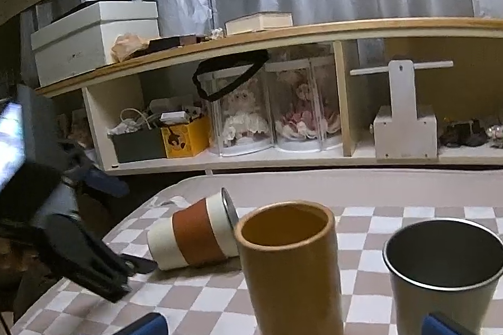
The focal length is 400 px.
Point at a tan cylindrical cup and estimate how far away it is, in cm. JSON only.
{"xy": [308, 279], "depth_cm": 26.5}
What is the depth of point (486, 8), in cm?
85.9
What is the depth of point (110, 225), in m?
0.967
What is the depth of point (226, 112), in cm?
93.8
